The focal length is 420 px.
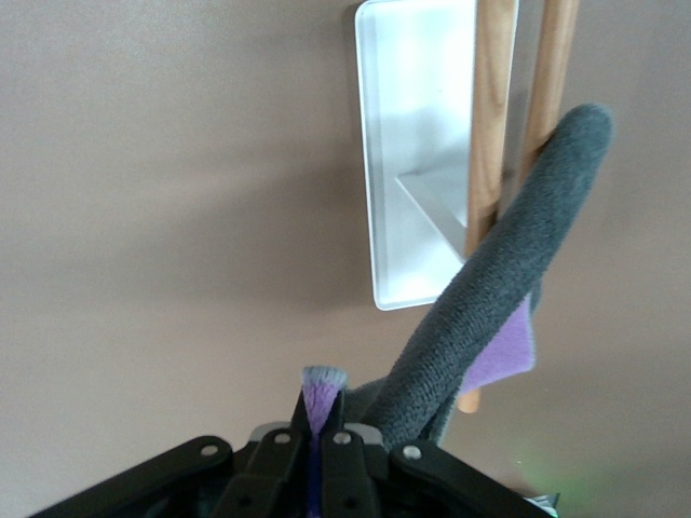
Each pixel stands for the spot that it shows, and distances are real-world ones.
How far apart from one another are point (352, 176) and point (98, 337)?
0.838 ft

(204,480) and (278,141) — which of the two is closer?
(204,480)

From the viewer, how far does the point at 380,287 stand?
37.1cm

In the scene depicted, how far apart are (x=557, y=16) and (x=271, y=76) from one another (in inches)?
6.64

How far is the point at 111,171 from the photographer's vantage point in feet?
0.94

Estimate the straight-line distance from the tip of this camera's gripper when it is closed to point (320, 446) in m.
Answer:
0.04

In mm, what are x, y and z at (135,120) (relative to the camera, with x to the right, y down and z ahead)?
(-141, -95, 274)

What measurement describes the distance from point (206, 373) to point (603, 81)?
0.41m

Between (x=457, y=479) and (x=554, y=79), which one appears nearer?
(x=457, y=479)

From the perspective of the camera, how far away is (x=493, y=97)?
17.2 cm

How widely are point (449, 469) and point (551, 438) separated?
20.47 inches

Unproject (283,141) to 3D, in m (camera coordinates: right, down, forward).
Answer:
(-0.046, -0.086, 0.295)

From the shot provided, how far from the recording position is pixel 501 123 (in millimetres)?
179

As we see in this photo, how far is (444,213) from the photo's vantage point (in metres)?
0.27

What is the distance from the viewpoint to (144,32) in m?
0.25

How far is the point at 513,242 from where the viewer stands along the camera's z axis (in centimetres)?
18.8

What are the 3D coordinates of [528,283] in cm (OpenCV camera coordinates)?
(8.1, 0.9, 18.9)

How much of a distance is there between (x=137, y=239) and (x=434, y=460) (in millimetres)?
286

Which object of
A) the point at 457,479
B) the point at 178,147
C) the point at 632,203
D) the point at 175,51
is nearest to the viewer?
the point at 457,479

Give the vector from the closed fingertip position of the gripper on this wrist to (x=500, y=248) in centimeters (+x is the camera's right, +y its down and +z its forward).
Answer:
(7.9, -6.9, 2.4)

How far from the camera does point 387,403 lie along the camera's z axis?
6.16 inches

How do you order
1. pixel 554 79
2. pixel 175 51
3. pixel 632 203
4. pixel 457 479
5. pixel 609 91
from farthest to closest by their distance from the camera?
pixel 632 203 → pixel 609 91 → pixel 175 51 → pixel 554 79 → pixel 457 479

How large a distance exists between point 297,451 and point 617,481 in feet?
2.32

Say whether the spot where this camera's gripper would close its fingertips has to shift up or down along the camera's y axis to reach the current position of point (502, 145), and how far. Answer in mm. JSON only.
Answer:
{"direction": "up", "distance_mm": 115}

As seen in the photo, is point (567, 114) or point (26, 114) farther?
point (26, 114)

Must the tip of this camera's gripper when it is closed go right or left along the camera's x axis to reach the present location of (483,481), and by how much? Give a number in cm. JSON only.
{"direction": "right", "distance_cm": 4.2}

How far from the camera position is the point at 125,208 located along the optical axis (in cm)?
30.3
